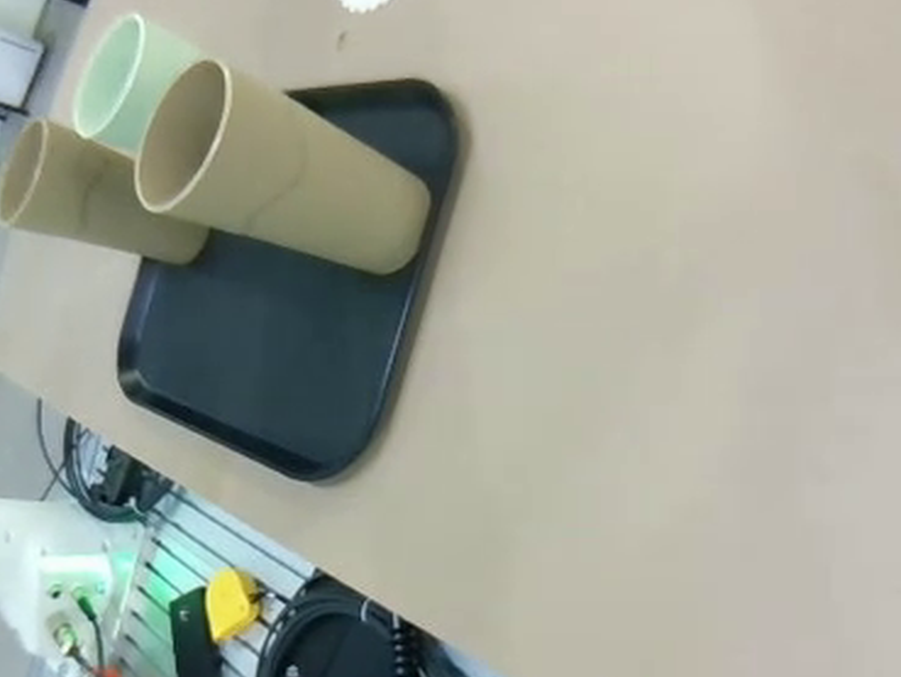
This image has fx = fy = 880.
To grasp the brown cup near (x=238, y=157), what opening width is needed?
The brown cup near (x=238, y=157): about 7.4 centimeters.
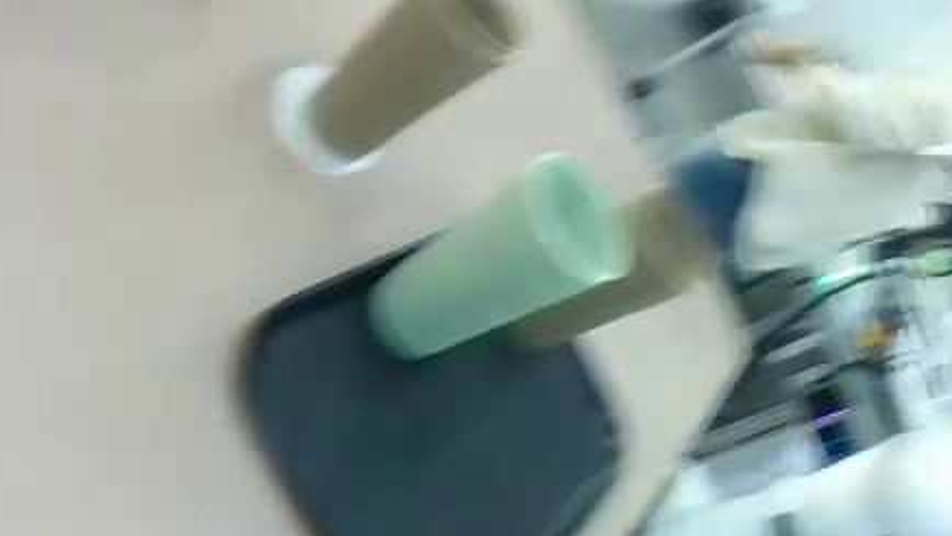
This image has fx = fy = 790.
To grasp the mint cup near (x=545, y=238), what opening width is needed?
The mint cup near (x=545, y=238): about 7.1 centimeters.
